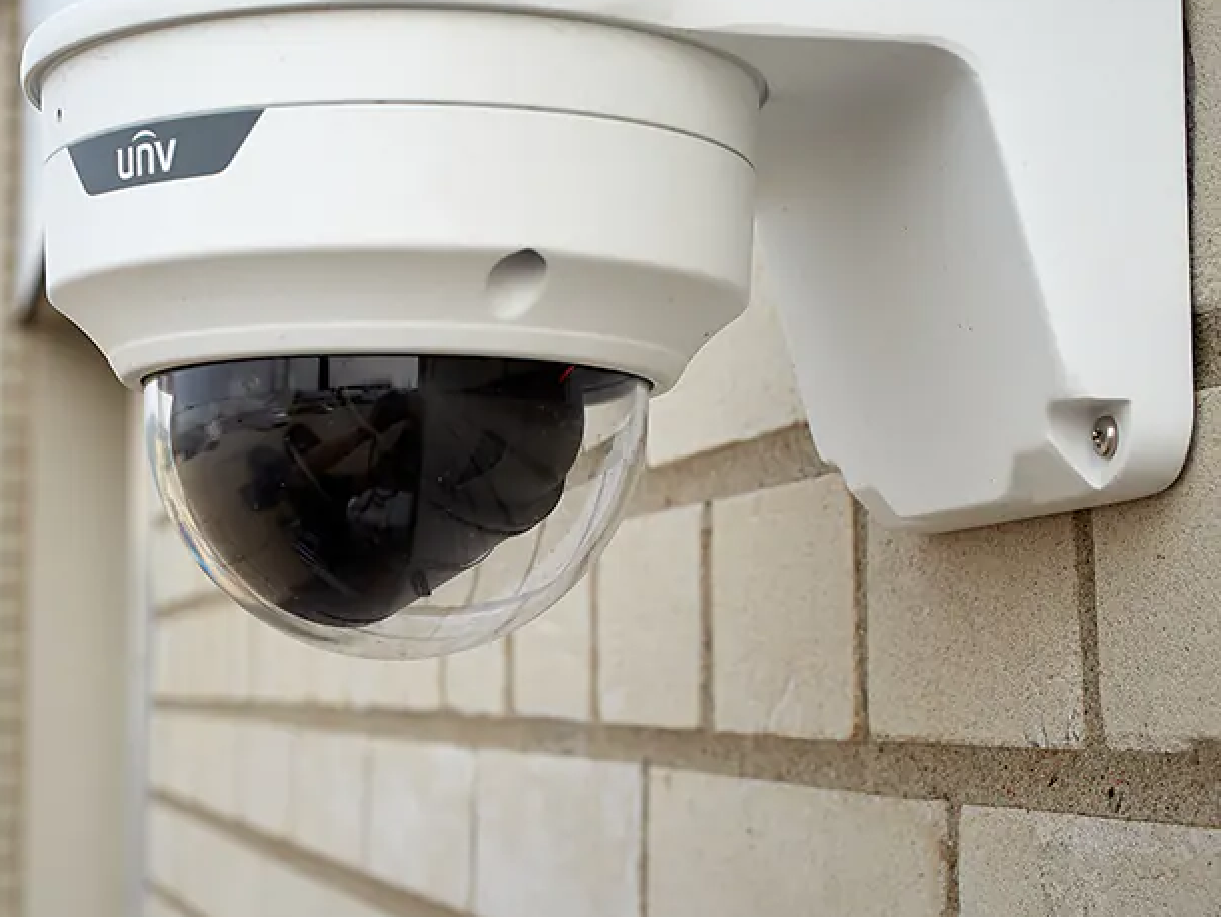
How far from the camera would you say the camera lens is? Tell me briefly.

About 52.8 cm from the camera.

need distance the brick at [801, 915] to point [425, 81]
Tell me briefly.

They're about 27.4 cm apart.

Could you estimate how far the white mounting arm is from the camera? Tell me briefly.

It's roughly 56.7 cm from the lens.

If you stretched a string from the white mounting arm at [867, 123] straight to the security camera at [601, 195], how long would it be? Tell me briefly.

~8.4 cm

